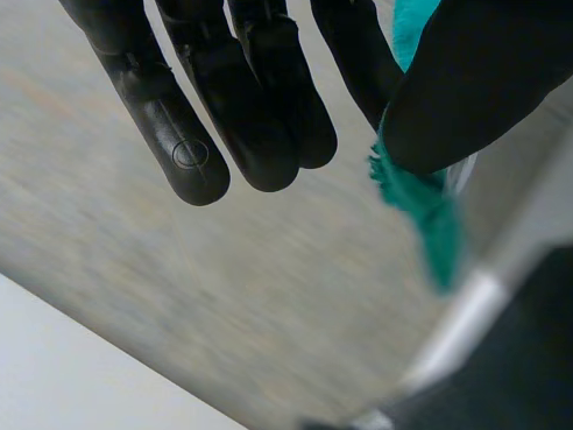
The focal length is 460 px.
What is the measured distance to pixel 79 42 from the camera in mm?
584

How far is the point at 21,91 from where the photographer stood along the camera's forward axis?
0.594 meters

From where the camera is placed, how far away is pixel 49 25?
584mm

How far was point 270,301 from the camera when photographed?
1.975 feet

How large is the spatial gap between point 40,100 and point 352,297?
0.470 m

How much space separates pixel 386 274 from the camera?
58.8cm

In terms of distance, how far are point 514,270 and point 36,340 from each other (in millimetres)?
547

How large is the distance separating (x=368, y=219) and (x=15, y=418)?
445 mm

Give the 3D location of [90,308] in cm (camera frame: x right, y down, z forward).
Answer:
(-25.5, 12.1, 61.9)

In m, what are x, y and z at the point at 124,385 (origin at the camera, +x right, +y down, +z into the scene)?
(-0.189, 0.199, 0.558)

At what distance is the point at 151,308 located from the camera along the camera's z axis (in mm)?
614

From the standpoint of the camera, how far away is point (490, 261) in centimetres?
56.4

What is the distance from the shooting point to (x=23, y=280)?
2.042ft

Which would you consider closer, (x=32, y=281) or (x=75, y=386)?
(x=75, y=386)

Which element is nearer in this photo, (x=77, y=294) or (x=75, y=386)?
(x=75, y=386)

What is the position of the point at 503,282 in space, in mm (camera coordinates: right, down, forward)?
(247, 77, 504)

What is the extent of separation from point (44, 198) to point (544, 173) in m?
0.641

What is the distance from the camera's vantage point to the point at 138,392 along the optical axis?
1.836 ft

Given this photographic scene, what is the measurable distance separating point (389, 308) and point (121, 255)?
0.353 meters

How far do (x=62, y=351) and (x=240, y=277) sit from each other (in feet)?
0.718
